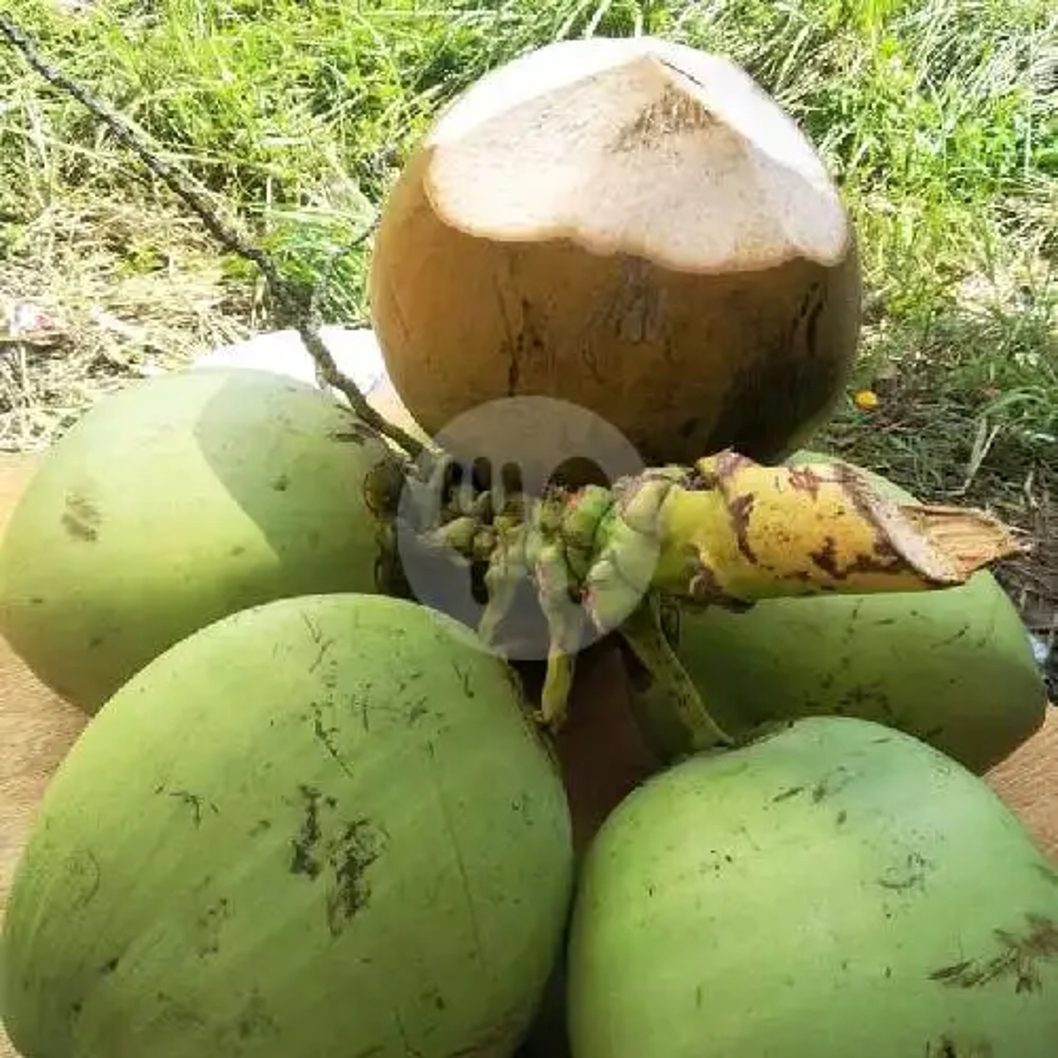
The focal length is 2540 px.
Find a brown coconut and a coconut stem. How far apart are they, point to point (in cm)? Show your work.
Brown coconut: pixel (621, 254), depth: about 91.8 cm
Coconut stem: pixel (697, 561), depth: about 84.9 cm
Gap across the image: about 11.2 cm
Depth gap = 91.8 - 84.9 = 6.9 cm
Distance = sqrt(gap across the image^2 + depth gap^2) = sqrt(11.2^2 + 6.9^2) = 13.2 cm
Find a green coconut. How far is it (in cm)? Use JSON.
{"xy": [874, 661], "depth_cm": 98.2}
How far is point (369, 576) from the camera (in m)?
0.984
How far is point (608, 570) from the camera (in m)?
0.859
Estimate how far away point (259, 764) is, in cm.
84.7
